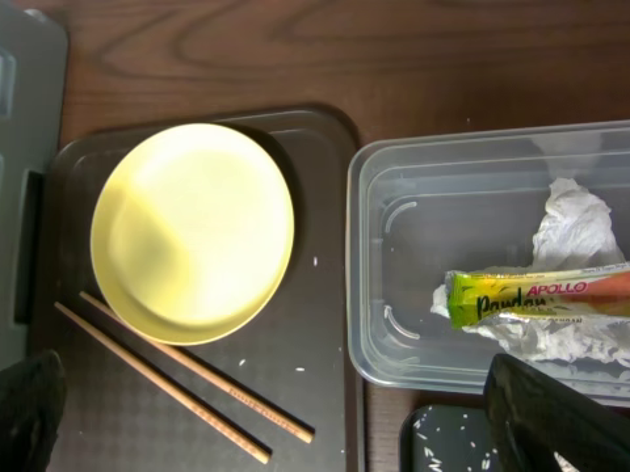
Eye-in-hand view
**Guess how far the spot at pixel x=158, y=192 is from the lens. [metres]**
The camera is 0.375 m from the spot at pixel x=158, y=192.

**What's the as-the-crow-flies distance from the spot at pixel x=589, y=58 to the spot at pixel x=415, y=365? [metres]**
The distance is about 0.257 m.

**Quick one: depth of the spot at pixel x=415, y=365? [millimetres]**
Maybe 313 mm.

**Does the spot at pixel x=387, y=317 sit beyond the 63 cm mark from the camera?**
no

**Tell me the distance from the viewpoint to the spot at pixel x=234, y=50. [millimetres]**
That's 387 mm.

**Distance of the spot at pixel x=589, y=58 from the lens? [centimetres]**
33.0 cm, roughly.

